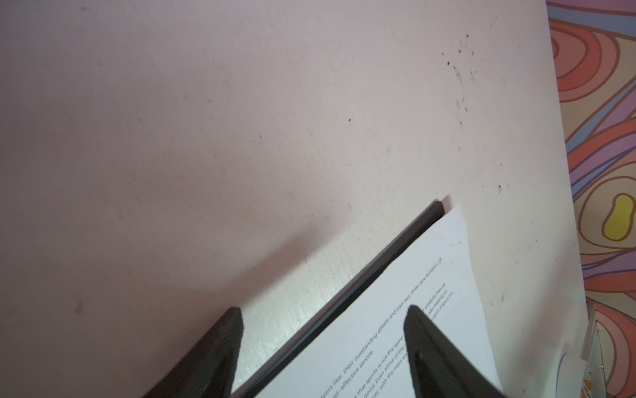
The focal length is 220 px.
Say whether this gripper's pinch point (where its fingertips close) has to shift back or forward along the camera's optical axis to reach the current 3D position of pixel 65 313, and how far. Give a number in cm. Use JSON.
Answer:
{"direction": "back", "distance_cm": 2.4}

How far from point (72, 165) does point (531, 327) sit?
1.478ft

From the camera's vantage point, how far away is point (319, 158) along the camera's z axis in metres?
0.121

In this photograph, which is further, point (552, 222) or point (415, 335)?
point (552, 222)

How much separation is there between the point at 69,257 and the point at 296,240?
8.1cm

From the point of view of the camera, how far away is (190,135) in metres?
0.089

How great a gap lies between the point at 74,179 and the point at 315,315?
11.1 centimetres

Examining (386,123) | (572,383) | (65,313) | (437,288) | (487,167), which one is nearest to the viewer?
(65,313)

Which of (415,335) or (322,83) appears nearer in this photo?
(415,335)

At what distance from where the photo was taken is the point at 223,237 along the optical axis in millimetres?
95

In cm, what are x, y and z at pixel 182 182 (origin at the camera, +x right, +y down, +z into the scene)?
(-5.4, -0.5, 8.7)

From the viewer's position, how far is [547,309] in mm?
323

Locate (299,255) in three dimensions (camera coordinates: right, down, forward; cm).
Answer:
(-1.0, 2.9, 11.4)

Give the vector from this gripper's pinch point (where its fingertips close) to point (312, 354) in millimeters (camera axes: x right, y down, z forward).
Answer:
(-3, 27, 22)

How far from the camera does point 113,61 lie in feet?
0.253

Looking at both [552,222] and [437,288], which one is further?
[552,222]

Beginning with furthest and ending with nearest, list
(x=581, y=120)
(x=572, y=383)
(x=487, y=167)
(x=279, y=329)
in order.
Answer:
(x=581, y=120), (x=572, y=383), (x=487, y=167), (x=279, y=329)

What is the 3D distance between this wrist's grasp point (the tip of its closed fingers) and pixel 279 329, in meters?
0.025

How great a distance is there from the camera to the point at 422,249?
165 millimetres

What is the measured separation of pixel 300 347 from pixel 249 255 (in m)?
0.053

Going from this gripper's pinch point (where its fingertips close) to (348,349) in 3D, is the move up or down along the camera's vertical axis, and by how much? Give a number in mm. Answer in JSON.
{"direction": "down", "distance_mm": 32}

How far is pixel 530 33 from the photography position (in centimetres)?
29.8

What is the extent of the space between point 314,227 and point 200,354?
6.8 cm

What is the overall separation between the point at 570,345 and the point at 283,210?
1.906 feet

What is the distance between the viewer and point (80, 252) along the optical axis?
0.072 meters

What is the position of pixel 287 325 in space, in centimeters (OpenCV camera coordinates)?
(-1.6, 6.0, 11.0)

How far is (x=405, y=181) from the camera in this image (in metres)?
0.159
